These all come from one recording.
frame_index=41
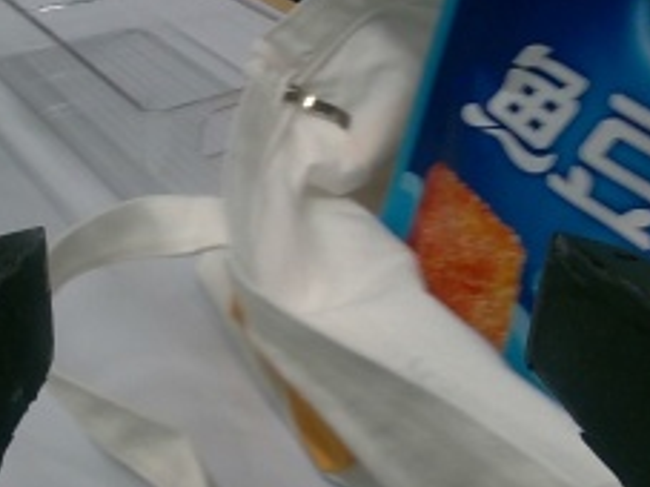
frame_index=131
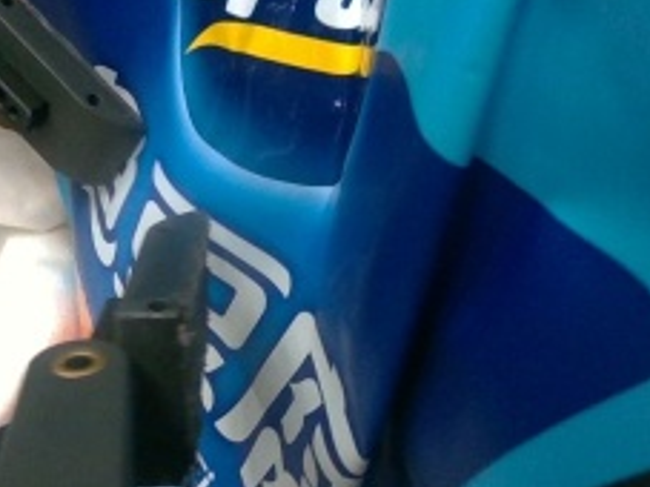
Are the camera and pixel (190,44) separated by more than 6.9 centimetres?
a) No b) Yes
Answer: b
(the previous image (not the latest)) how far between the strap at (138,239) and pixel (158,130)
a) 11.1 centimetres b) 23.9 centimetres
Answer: a
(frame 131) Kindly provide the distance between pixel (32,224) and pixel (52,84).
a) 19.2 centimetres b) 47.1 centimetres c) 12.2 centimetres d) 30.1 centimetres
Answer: c
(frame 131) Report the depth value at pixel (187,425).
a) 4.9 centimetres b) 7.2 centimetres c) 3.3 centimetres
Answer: b
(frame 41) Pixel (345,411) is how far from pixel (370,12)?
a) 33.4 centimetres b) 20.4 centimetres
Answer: b
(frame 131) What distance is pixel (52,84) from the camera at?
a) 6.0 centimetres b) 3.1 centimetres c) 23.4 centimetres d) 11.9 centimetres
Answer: d
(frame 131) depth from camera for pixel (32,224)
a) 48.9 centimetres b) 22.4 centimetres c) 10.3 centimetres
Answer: b
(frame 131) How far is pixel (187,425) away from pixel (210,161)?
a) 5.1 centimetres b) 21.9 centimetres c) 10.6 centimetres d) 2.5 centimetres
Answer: a
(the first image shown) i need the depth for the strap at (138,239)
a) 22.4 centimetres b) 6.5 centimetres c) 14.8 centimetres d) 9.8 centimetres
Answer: a
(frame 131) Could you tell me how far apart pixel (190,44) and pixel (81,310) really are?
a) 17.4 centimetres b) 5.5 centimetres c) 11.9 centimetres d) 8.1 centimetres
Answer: c
